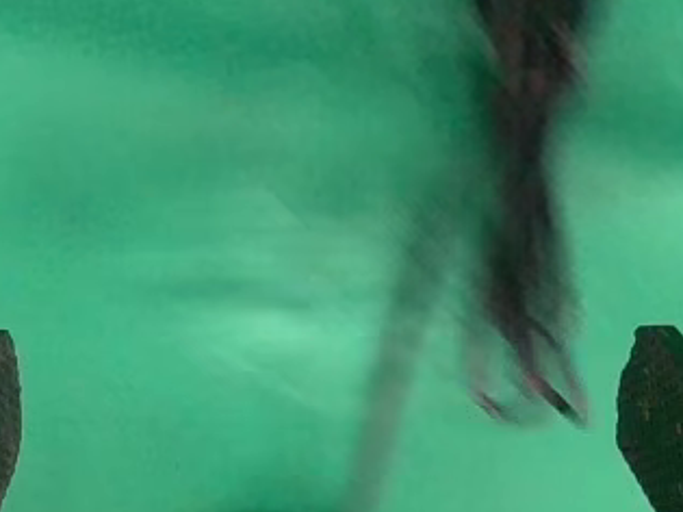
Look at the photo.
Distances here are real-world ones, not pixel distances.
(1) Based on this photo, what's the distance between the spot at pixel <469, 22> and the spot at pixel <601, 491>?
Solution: 12.3 cm.
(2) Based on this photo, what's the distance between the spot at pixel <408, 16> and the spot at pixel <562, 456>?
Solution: 11.5 cm.
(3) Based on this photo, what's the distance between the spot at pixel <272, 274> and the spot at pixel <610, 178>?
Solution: 8.3 cm.
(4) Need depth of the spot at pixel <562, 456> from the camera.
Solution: 24.2 cm.
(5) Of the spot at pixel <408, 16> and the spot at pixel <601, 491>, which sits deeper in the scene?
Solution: The spot at pixel <601, 491>.
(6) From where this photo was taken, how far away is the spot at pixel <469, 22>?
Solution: 21.3 cm.
